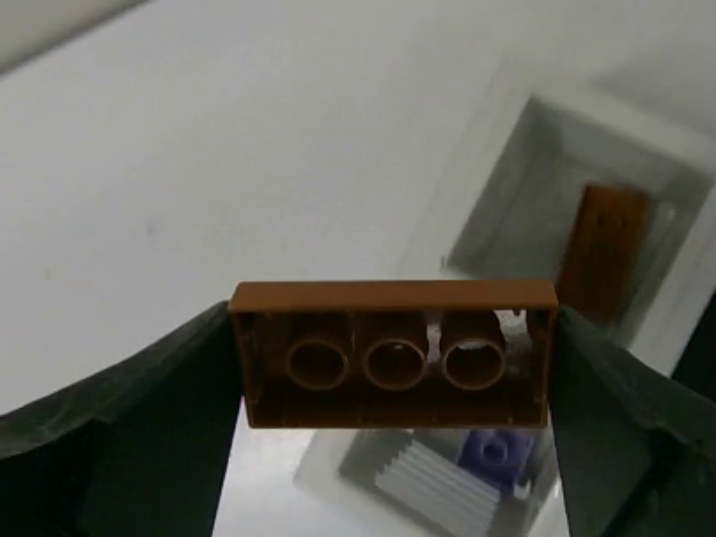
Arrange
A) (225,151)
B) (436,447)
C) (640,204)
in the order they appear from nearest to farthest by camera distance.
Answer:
(640,204) < (436,447) < (225,151)

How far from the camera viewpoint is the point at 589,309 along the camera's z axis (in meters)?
0.337

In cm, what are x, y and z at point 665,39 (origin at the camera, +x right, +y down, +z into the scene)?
(16.9, -12.6, 36.2)

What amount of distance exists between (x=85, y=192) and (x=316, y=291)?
37.9cm

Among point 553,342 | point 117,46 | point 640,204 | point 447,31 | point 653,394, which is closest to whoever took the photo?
point 653,394

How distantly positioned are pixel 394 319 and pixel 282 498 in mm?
311

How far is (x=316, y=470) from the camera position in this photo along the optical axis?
27.6 centimetres

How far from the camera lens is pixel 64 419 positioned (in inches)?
3.50

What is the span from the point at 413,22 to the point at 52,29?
0.243 meters

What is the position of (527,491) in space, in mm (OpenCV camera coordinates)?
(84, 110, 343)

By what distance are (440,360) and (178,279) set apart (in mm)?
331

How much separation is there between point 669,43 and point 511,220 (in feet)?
0.437

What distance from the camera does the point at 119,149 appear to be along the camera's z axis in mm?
466

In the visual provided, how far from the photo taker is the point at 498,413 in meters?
0.139

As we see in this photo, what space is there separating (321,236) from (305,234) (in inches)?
0.40

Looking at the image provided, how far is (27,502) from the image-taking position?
71 mm

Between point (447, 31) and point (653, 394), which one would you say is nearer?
point (653, 394)

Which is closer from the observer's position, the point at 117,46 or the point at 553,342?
the point at 553,342

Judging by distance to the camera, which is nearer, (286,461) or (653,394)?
(653,394)

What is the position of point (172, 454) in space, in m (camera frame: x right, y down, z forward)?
(-0.028, 0.028, 0.109)

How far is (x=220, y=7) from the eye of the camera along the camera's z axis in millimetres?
447

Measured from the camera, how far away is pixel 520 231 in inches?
14.13

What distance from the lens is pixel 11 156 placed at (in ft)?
1.612
